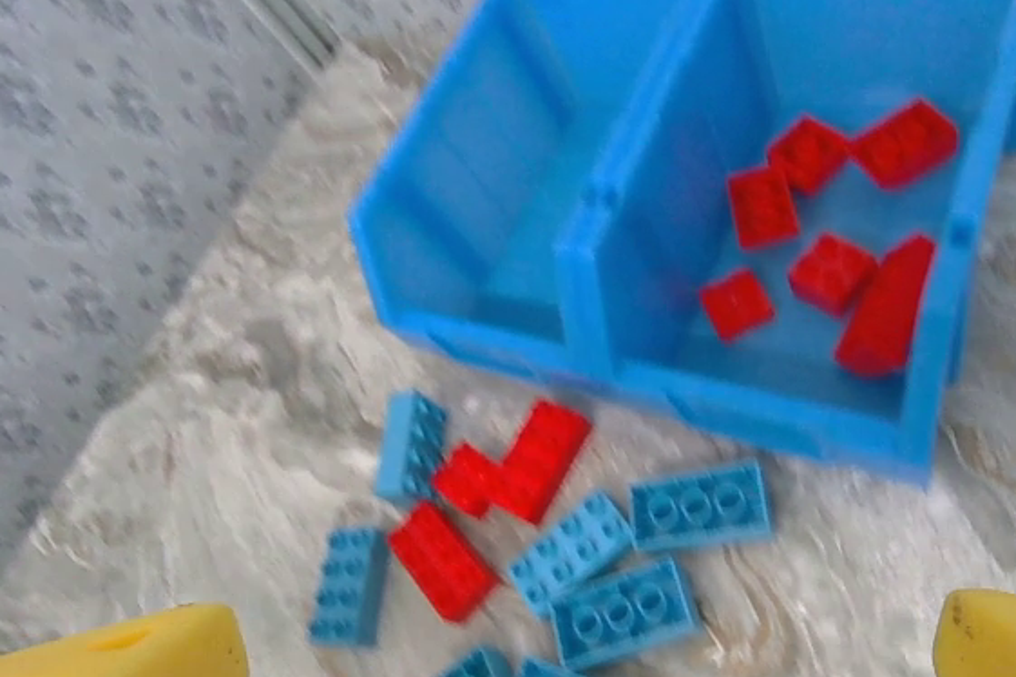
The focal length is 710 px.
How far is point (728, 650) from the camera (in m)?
0.315
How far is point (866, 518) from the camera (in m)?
0.317
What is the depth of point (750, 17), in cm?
37.8
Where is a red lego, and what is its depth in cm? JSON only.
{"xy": [453, 574], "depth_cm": 36.8}
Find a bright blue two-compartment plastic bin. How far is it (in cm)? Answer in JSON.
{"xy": [540, 221], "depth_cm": 48.3}
